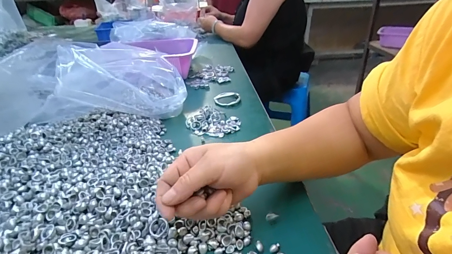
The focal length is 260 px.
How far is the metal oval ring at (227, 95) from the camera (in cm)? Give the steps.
Edge pixels: (213, 99), (241, 98)
Actual size ~ 6.3 cm
Apparent size = sqrt((241 - 213)**2 + (99 - 98)**2) = 28 px
Distance from the camera = focal length * actual size / apparent size = 260 * 6.3 / 28 = 58.5 cm
